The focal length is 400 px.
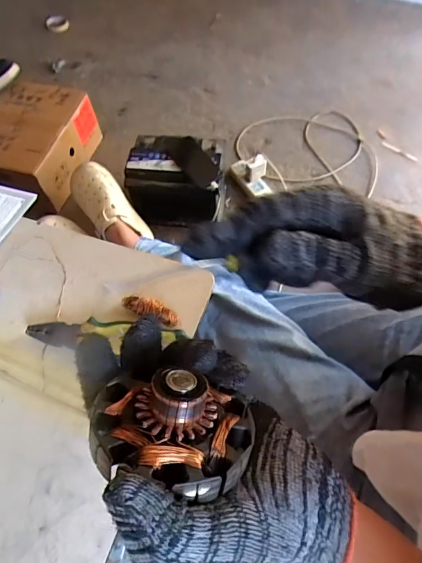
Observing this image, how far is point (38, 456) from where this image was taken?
45.0 centimetres

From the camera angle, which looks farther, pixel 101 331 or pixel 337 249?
pixel 101 331

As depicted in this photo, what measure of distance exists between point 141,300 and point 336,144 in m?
0.910

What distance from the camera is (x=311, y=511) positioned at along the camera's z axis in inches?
7.54

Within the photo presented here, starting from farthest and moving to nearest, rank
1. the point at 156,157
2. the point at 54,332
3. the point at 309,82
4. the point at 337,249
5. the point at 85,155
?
the point at 309,82 > the point at 85,155 > the point at 156,157 > the point at 54,332 > the point at 337,249

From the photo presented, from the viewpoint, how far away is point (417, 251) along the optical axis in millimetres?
232

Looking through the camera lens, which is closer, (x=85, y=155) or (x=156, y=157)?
(x=156, y=157)

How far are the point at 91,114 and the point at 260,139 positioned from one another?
0.499 m

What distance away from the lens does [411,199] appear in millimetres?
1083

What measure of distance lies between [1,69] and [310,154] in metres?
0.910

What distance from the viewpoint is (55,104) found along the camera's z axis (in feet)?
3.559

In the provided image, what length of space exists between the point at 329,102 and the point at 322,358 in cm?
106.7

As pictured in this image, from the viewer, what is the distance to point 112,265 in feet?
1.791

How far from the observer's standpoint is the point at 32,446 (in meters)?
0.454

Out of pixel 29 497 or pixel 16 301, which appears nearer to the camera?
pixel 29 497

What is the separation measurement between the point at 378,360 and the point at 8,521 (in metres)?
0.456

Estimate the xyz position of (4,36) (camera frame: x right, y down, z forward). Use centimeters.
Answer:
(-79.6, -94.4, 154.7)

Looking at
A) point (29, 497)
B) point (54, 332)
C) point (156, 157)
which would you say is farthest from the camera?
point (156, 157)

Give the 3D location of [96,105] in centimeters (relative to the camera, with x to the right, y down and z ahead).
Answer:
(-37.4, -57.3, 131.0)

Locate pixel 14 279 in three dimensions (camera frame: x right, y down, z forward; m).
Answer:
(-0.262, -0.003, 0.536)

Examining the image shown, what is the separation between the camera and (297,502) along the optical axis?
0.190 metres

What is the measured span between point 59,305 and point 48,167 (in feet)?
2.191

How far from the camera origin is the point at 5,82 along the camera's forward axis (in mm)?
1145
